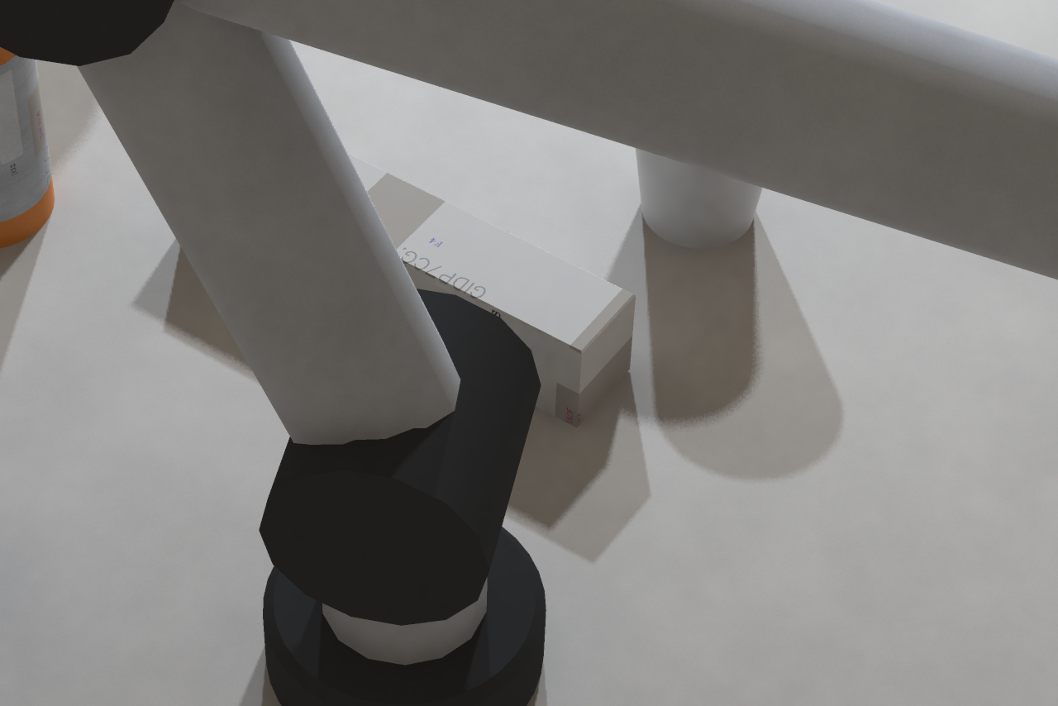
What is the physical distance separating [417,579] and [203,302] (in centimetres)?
26.4

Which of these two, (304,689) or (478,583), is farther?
(304,689)

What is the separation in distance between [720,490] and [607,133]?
1.059 feet

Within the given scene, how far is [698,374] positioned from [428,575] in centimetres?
24.1

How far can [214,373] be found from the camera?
1121mm

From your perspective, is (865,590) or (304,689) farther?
(865,590)

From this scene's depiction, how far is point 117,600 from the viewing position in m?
1.041

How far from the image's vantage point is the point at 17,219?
45.66 inches

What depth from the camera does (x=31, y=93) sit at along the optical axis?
3.699ft

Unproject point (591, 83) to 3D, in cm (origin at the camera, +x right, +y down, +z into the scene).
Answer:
(1.7, -7.5, 77.1)

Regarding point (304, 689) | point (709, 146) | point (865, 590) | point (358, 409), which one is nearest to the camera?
point (709, 146)

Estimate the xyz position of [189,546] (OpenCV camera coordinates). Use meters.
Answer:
(-0.130, 0.074, 1.060)

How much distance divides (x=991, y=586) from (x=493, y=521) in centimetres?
23.8

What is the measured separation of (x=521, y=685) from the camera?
3.259 feet

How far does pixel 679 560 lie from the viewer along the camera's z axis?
106.2 cm

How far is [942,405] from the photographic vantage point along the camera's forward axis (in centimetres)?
112.0

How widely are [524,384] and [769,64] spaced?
8.44 inches

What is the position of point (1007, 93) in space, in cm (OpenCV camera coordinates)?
(13.3, -7.2, 77.3)

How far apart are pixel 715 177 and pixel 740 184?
1.4cm

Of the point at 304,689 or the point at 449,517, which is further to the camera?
the point at 304,689

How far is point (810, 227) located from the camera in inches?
46.78

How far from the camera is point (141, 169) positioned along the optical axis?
2.747 feet

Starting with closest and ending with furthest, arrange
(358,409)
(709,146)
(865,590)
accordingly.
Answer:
(709,146)
(358,409)
(865,590)
